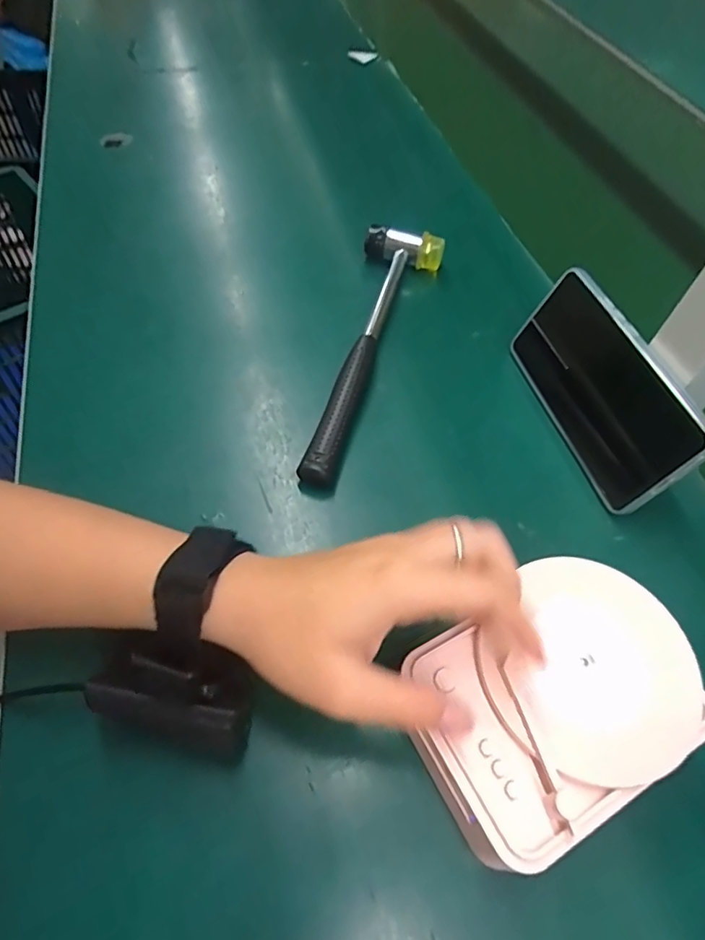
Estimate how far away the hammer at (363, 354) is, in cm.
40.7
